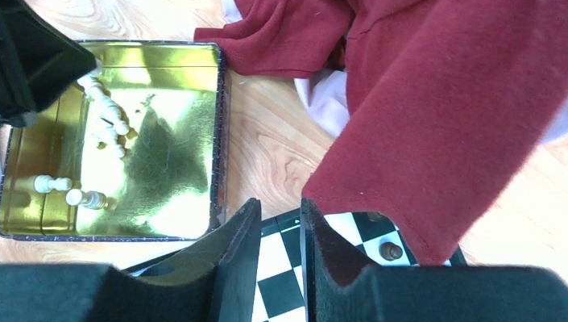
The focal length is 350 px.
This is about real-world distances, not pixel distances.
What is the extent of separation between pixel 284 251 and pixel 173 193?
0.117 metres

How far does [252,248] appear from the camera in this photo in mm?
117

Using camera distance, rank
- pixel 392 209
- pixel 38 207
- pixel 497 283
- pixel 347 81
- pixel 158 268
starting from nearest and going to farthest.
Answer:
pixel 497 283, pixel 158 268, pixel 392 209, pixel 347 81, pixel 38 207

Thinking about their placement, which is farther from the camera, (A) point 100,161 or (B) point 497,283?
(A) point 100,161

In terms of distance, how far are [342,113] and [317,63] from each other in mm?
46

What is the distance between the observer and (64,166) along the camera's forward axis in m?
0.335

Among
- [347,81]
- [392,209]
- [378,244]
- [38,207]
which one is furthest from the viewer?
[38,207]

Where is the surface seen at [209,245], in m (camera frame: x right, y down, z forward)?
(-0.019, 0.022, 0.092)

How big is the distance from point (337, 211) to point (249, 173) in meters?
0.137

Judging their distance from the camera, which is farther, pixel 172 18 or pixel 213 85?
pixel 172 18

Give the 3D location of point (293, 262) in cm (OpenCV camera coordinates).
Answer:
(0.9, 8.7, 29.6)

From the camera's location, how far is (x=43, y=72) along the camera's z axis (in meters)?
0.233

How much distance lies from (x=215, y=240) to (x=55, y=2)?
0.412 m

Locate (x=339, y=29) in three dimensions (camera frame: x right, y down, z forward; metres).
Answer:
(0.044, -0.104, 0.274)

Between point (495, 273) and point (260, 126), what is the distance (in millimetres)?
315

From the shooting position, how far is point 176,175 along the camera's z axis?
1.079ft

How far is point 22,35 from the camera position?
8.28 inches

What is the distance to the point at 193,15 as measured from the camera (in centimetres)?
37.2

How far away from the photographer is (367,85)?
8.60 inches

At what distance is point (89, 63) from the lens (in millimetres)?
269

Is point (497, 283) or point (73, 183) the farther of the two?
point (73, 183)

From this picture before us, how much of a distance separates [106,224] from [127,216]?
0.021 metres

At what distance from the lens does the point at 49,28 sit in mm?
225
